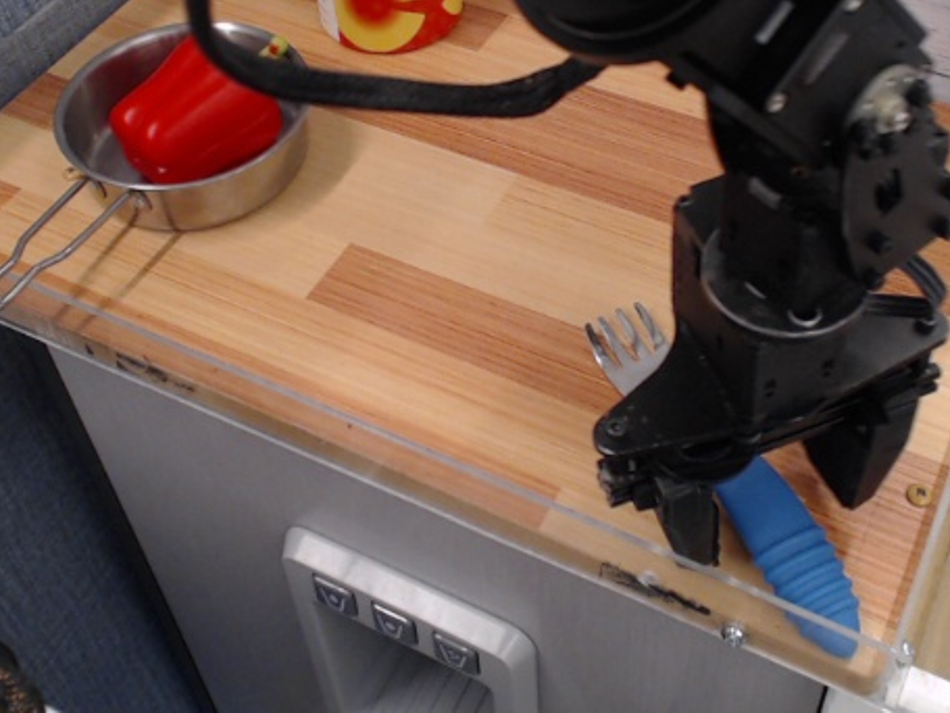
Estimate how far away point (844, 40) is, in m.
0.23
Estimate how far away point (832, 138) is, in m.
0.24
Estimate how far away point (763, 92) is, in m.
0.22
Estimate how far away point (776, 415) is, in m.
0.33
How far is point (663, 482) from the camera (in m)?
0.33
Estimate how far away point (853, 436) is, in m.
0.36
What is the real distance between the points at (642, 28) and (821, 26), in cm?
4.4
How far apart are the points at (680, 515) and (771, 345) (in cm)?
6.3
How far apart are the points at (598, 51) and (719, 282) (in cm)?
12.4
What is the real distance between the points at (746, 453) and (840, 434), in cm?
3.7
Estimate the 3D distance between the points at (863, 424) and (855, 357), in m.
0.02
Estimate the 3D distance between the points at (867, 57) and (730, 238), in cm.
7.6
